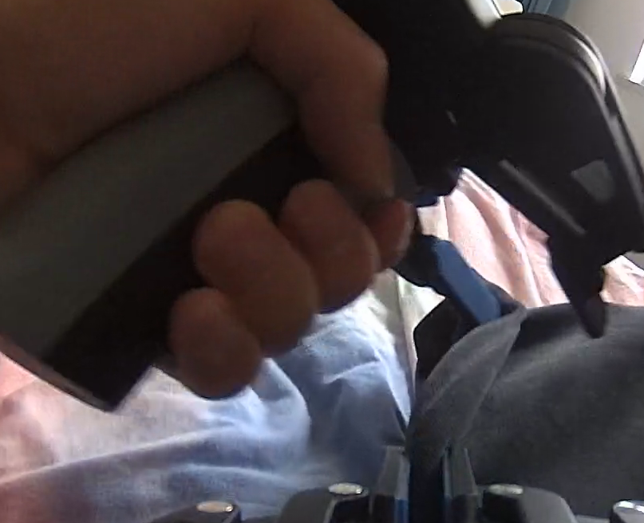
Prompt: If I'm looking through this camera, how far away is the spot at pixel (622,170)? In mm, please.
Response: 142

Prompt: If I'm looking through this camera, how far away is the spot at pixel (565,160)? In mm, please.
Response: 147

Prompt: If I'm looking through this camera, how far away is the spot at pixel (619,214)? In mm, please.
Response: 154

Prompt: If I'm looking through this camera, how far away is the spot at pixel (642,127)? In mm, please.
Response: 1522

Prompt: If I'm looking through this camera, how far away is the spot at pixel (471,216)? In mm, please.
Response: 538

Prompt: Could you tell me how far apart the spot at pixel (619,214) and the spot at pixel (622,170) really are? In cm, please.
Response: 1.8

